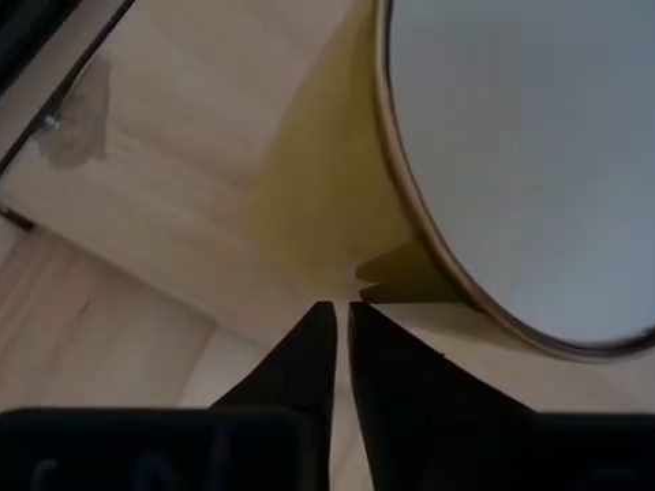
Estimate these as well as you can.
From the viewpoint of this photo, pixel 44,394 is 173 millimeters away.
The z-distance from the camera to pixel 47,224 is 146 millimeters.
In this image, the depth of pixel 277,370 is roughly 69 millimeters.
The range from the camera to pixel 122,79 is 161 millimeters.
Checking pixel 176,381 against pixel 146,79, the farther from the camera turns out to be pixel 176,381.
